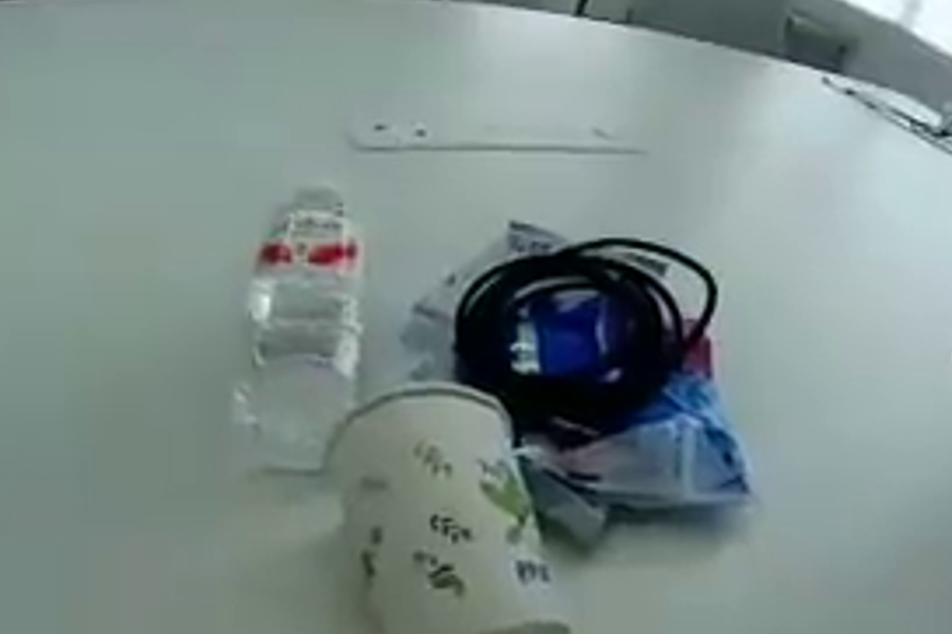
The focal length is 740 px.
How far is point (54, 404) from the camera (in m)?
0.253
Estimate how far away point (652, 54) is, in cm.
116.8
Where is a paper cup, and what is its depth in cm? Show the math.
Position in the image: (439, 516)
Opposite edges: (360, 560), (531, 510)
Apparent span = √((531 - 360)² + (560 - 510)²) = 178 px
Actual span ≈ 5.4 cm
Distance = focal length · actual span / apparent span = 740 · 5.4 / 178 = 22.4 cm
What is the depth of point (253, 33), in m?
0.715
